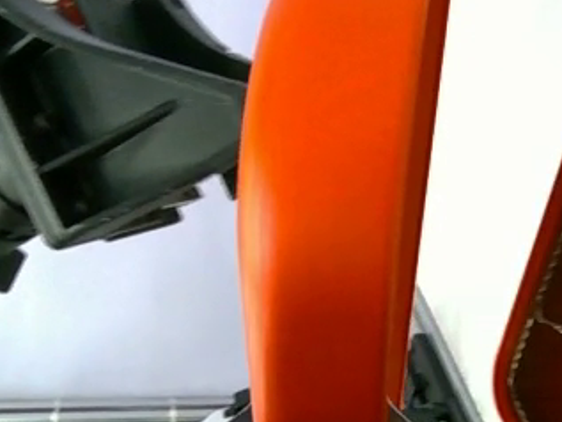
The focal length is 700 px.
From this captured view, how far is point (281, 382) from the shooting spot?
6.1cm

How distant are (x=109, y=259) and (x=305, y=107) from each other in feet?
2.312

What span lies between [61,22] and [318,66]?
19.3 cm

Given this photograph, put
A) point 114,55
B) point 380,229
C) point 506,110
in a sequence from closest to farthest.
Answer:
point 380,229 → point 114,55 → point 506,110

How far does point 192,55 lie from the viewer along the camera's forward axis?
315 mm

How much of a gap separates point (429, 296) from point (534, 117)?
0.198 meters

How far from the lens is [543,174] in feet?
1.244

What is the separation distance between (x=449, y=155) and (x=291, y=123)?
47.9 cm

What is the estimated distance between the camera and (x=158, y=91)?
22.4 centimetres

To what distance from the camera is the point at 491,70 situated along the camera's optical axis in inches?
17.92

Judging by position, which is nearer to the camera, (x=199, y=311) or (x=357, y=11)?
(x=357, y=11)

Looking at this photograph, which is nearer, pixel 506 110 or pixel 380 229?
pixel 380 229

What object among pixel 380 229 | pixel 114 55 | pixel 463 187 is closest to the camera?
pixel 380 229

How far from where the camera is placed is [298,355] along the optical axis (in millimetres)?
60

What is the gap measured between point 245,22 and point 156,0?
324mm

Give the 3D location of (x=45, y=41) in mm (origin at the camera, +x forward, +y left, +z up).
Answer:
(231, 74, 53)

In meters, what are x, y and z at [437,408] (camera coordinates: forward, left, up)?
(0.488, -0.114, -0.144)

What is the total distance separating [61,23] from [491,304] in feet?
1.023

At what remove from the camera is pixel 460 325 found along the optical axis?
1.583 feet

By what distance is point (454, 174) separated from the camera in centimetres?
51.0

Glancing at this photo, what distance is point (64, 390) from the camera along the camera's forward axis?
0.817 metres

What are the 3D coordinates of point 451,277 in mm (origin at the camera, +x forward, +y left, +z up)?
(508, -127, -50)

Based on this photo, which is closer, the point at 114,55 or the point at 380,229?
the point at 380,229
